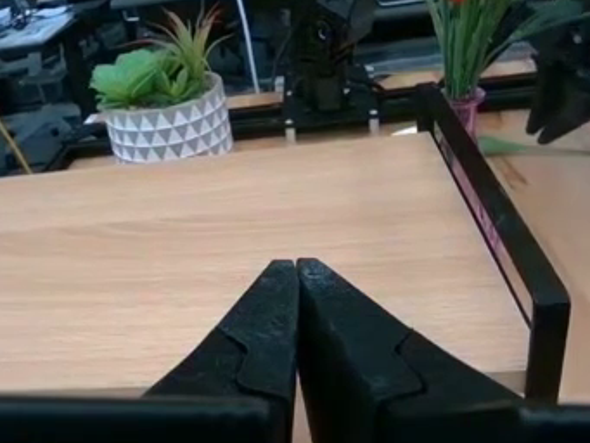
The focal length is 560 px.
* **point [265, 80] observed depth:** 0.991 meters
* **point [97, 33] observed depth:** 2.219 meters
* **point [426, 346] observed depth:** 0.073 meters
